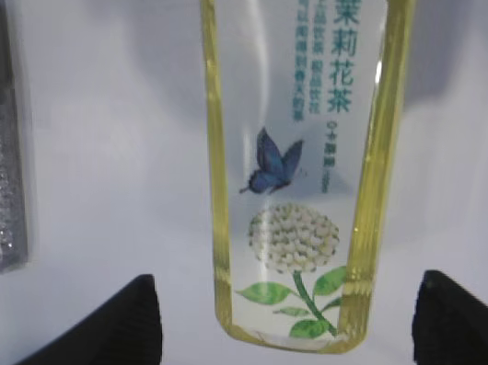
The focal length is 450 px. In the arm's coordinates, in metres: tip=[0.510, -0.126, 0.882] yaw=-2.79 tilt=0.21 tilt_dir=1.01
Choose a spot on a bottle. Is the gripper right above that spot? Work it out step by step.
Bottle: at (296, 163)
Where the gripper would land: (294, 237)
Gap right in the picture ≈ -0.001 m
Gap up in the picture ≈ 0.025 m
Picture right, in the arm's axes = (cos(yaw), sin(yaw)) = (cos(-2.79), sin(-2.79)) = (-0.939, -0.344)
Picture up, in the arm's axes = (-sin(yaw), cos(yaw)) = (0.344, -0.939)
Move = gap right × picture right + gap up × picture up = -0.001 × (-0.939, -0.344) + 0.025 × (0.344, -0.939) = (0.010, -0.023) m
New position = tip + move = (0.510, -0.126) + (0.010, -0.023) = (0.520, -0.149) m
Length of the move = √(0.010² + (-0.023)²) = 0.025 m
Lined up (within 0.02 m)? 0.025 ≥ 0.02, so no
